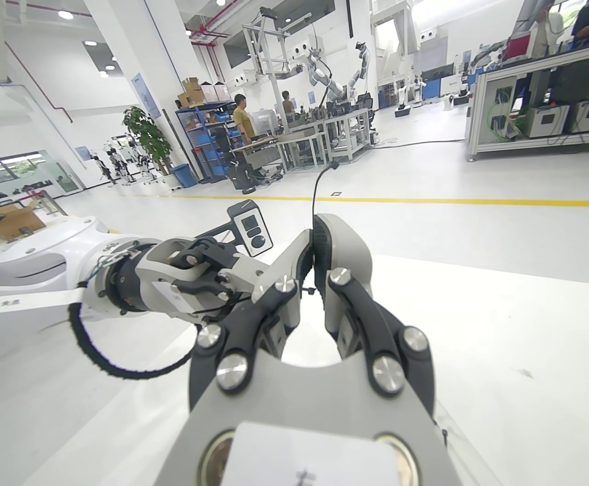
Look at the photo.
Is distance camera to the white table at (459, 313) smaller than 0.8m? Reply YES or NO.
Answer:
YES
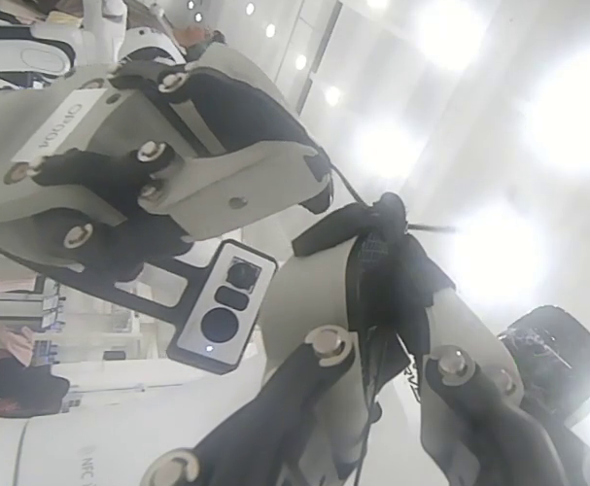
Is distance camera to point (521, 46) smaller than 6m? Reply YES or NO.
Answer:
YES
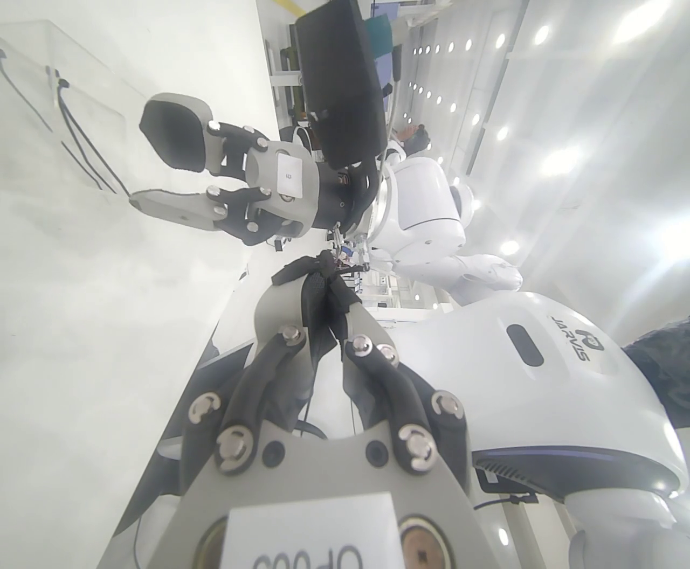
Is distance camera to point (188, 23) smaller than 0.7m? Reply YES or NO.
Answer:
YES
